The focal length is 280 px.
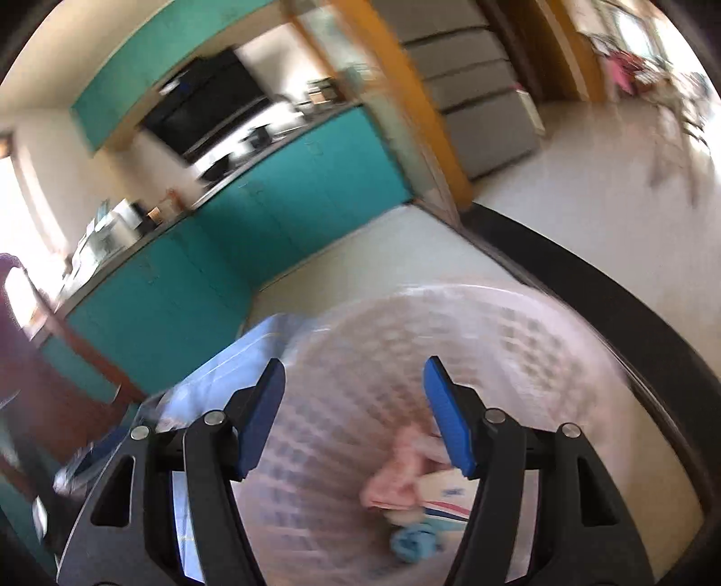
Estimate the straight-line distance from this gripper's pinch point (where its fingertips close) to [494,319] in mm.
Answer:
131

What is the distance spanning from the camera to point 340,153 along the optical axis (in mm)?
1541

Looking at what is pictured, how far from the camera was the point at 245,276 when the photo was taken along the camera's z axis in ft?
6.01

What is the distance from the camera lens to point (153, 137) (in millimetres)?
1392

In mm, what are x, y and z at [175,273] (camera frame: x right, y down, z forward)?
(-903, -92, 1164)

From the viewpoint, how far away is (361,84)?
1211 millimetres

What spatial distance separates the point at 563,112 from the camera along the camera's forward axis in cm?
198.1

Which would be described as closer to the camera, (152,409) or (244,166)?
(152,409)

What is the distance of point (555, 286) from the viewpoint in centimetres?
68.8

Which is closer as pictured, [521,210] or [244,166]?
[521,210]

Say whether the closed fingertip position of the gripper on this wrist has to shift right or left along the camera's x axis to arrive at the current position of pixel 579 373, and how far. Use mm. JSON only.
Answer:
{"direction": "right", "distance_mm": 129}

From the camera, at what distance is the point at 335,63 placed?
1336mm

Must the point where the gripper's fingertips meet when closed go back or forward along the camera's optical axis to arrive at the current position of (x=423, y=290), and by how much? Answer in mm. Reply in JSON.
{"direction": "forward", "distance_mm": 104}

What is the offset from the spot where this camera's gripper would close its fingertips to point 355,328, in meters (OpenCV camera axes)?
(-0.002, -0.004, 0.122)

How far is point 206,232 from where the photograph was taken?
1606 millimetres

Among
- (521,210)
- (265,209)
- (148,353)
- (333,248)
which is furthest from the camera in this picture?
(333,248)

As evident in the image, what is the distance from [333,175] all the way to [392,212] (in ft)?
1.52

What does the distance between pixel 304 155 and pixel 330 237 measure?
0.56 meters

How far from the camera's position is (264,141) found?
162.4cm

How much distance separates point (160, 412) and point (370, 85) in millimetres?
1522

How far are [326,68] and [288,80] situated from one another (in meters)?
0.33

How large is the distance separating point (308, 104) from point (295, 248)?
108.0 centimetres

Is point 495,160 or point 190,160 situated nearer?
point 495,160

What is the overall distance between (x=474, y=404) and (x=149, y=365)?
1.10 metres

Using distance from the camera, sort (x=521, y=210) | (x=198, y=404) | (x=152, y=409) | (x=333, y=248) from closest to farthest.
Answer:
1. (x=198, y=404)
2. (x=152, y=409)
3. (x=521, y=210)
4. (x=333, y=248)

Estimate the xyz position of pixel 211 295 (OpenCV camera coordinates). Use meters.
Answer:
(-0.807, 0.019, 1.382)

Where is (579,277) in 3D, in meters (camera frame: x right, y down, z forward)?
(0.683, -0.045, 0.650)
